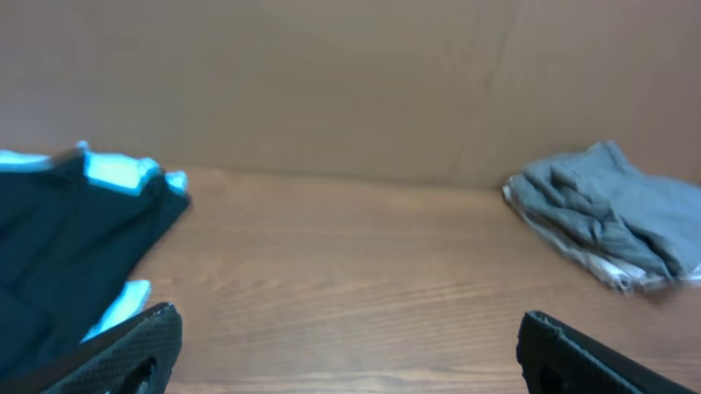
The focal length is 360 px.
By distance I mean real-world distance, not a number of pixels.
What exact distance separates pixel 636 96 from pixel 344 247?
66.6 cm

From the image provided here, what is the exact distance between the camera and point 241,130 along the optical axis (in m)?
0.578

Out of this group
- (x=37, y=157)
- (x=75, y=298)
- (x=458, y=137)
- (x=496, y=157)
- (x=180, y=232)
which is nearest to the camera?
(x=75, y=298)

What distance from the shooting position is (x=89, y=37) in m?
0.466

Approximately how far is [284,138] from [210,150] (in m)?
0.122

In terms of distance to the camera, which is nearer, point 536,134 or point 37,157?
point 37,157

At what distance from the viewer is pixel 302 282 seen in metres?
0.429

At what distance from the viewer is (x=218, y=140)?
0.580m

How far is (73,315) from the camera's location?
0.998 feet

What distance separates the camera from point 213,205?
1.706 ft

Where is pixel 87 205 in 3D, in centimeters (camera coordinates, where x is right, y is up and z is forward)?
(-32.4, -0.9, 43.1)

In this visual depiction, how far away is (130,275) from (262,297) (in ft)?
0.475

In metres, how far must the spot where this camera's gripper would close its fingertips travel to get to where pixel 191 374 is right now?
0.287

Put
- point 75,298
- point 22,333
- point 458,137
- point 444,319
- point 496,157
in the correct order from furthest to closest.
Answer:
point 496,157 > point 458,137 > point 444,319 > point 75,298 > point 22,333

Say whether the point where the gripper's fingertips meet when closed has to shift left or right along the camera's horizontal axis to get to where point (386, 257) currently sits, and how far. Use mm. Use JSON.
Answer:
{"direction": "right", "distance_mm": 48}

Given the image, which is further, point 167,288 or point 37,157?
point 37,157

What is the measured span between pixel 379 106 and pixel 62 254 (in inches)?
18.45

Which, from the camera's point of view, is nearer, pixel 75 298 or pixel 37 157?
pixel 75 298

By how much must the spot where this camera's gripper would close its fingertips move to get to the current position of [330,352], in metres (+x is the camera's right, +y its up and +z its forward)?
(-0.021, -0.122, 0.262)

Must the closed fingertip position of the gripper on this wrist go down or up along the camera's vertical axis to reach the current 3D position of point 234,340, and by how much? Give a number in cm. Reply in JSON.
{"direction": "down", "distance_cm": 10.7}

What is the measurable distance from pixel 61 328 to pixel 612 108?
0.911 meters

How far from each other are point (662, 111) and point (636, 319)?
48.8 cm

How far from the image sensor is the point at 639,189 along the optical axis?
24.79 inches

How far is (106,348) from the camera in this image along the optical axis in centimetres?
6.8

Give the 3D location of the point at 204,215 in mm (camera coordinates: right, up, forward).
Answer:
(-207, -24, 497)

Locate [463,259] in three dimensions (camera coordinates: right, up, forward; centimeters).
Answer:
(16.6, -9.2, 52.9)

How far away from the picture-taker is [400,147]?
0.654 metres
